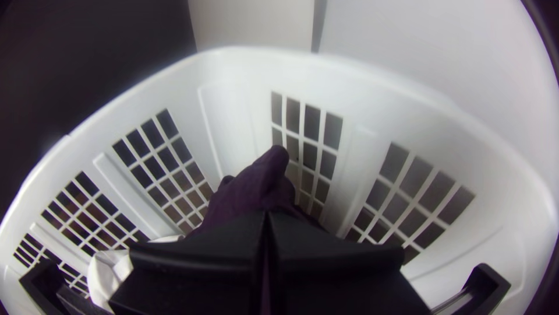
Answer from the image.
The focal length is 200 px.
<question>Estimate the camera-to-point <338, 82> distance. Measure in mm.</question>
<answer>134 mm</answer>
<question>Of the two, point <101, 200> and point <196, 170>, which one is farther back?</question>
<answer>Point <196, 170></answer>
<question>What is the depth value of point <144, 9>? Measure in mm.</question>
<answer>450 mm</answer>
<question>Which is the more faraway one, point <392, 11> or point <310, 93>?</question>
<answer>Point <392, 11></answer>
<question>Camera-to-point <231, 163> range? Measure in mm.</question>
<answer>285 mm</answer>
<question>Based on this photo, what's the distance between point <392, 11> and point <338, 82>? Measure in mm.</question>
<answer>214 mm</answer>
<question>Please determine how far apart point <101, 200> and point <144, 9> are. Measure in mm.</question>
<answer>667 mm</answer>
